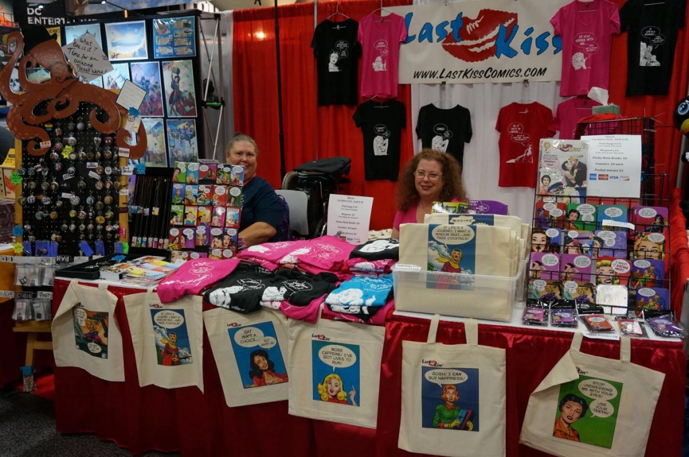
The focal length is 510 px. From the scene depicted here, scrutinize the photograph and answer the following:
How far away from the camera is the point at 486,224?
178 centimetres

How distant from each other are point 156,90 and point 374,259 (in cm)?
406

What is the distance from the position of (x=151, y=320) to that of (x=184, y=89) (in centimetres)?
352

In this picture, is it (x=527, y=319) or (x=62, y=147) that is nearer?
(x=527, y=319)

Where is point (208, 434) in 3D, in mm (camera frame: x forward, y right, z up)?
(2137, -571, -865)

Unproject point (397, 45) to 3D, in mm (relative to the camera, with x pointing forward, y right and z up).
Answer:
(4797, 504, 1726)

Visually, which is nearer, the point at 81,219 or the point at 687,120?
the point at 81,219

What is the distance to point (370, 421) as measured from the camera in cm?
183

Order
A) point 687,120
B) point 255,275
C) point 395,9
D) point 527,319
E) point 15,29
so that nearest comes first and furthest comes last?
point 527,319, point 255,275, point 15,29, point 687,120, point 395,9

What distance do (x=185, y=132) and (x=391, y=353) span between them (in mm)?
4153

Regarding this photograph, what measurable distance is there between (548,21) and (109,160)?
3737 mm

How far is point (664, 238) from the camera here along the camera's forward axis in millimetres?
1836

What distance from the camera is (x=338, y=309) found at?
5.85 feet

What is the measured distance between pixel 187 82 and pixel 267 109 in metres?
0.87

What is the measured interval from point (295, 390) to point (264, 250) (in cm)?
67

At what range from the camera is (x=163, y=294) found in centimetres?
205

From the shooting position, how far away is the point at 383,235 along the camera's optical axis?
3133 mm

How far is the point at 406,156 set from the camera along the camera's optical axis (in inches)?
200

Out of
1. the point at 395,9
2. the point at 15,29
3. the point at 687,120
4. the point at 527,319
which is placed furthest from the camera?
the point at 395,9

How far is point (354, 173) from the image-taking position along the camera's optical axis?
5.29 metres

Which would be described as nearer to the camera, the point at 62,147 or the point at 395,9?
the point at 62,147

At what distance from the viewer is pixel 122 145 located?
99.9 inches

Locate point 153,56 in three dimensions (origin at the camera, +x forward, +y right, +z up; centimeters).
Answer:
(515, -194, 174)
